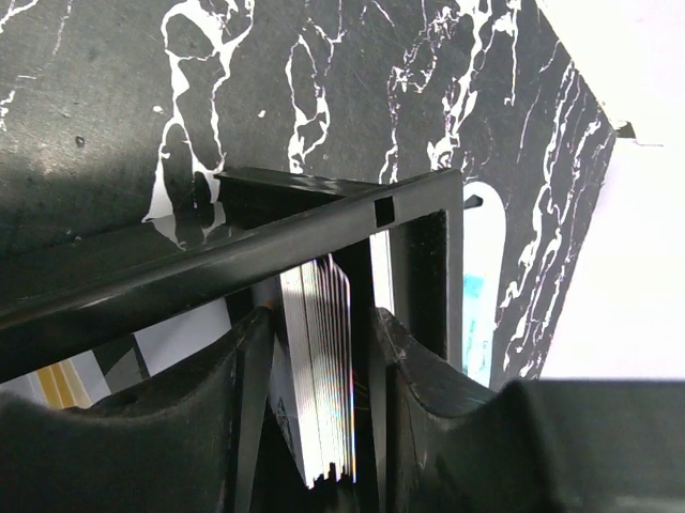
Prompt: Estimate depth: the surface at 148,177.
A. 28.3 cm
B. 53.0 cm
C. 99.4 cm
D. 15.1 cm
Response: D

Prompt: Do you think the surface at 590,205 or the surface at 409,156 is closer to the camera?
A. the surface at 409,156
B. the surface at 590,205
Response: A

Prompt: Can you tell me whether the surface at 288,319 or the surface at 255,202 is closer to the camera?
A. the surface at 288,319
B. the surface at 255,202
Response: A

